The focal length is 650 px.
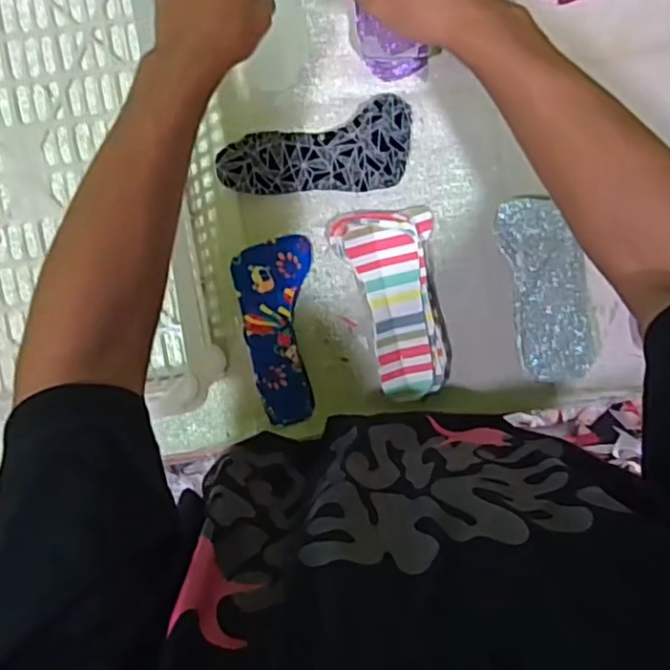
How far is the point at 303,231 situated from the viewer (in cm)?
63.5

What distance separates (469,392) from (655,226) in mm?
304

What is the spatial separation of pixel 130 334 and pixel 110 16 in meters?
0.384

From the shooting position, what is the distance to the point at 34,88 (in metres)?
0.605

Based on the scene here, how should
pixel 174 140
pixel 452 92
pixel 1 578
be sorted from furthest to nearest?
pixel 452 92 > pixel 174 140 > pixel 1 578

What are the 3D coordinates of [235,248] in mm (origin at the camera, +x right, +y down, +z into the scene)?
(-97, -84, 631)

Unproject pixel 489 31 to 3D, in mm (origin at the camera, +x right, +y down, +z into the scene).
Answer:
(99, -195, 419)

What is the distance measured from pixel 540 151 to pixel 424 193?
21.4cm

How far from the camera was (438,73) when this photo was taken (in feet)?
2.016

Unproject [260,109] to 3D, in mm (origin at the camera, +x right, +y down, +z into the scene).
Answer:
(-72, -216, 622)

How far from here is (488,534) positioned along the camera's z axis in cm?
31.6

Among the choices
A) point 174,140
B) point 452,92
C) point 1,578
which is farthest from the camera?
point 452,92

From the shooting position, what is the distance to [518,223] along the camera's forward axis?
604 mm

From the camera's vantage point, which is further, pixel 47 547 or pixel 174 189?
pixel 174 189

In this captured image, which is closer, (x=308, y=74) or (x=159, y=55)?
(x=159, y=55)

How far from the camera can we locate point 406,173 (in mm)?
634

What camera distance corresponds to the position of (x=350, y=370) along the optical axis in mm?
645

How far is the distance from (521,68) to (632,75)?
0.954 ft

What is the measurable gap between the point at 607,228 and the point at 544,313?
0.214 m

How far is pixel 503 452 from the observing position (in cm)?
44.8

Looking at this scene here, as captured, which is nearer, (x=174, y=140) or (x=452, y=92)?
(x=174, y=140)

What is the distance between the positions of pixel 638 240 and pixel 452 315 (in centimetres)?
27.1

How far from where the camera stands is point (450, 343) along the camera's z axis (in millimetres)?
659
